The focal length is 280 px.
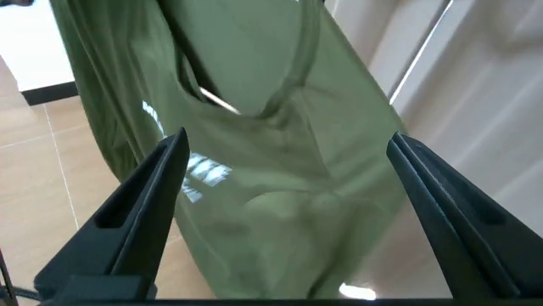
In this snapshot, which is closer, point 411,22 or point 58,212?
point 411,22

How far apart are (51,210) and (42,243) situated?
15.5cm

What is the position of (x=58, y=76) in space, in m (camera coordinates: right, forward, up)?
(-1.315, 1.667, 0.491)

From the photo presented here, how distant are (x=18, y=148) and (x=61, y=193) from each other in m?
0.42

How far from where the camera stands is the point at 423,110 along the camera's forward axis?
0.60 meters

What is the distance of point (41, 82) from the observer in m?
1.65

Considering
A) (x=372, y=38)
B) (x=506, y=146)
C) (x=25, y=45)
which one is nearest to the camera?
(x=506, y=146)

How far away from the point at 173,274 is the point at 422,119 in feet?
3.27

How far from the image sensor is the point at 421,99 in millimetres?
579

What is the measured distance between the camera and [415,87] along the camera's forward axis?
571mm

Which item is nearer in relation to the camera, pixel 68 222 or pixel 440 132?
pixel 440 132

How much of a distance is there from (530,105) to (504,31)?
132 mm

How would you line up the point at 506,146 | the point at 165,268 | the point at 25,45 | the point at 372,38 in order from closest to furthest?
the point at 506,146
the point at 372,38
the point at 165,268
the point at 25,45

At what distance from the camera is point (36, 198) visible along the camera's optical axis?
4.017 feet

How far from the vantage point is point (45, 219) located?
1.17 metres

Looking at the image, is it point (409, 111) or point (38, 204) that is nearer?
point (409, 111)

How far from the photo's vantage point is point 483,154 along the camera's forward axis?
0.53m

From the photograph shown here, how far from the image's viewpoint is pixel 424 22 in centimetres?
52.5

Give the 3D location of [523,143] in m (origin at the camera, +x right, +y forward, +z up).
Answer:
(0.445, 0.478, 0.024)

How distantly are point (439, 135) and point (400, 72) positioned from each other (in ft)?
0.54

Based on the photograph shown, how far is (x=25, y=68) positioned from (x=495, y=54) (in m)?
2.15

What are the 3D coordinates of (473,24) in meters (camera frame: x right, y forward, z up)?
(0.342, 0.459, 0.224)

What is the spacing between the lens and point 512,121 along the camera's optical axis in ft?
1.55
